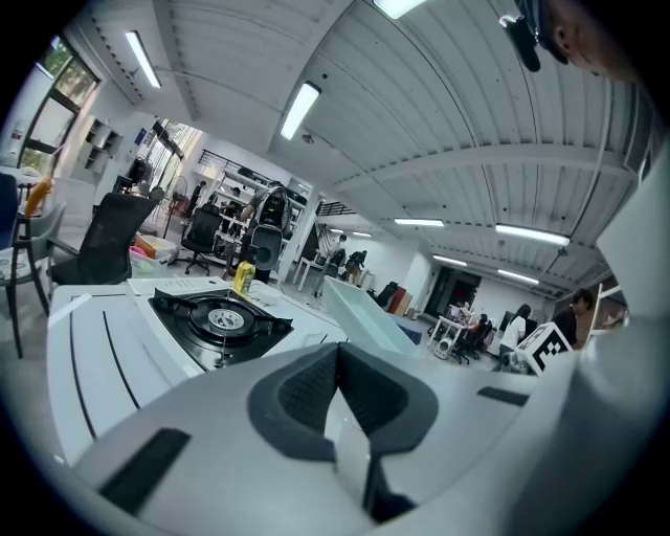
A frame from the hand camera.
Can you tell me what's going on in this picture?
A gripper's wide-angle camera looks over a white table with a black gas stove and a yellow can, in a busy workshop-like office with chairs, shelves and several people.
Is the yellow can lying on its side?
No, it's upright.
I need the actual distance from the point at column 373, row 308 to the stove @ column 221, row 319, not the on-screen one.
1.1 feet
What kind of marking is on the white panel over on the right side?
A black-and-white square marker pattern
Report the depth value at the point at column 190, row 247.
6.2 feet
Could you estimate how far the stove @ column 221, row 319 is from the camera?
0.8 feet
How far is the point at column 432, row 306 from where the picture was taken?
16.9 feet
